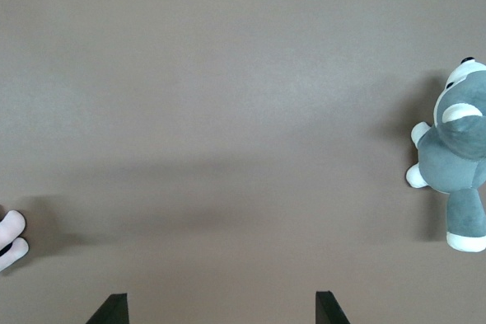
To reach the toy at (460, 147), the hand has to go right.
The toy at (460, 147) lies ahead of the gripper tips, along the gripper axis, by 272 mm.
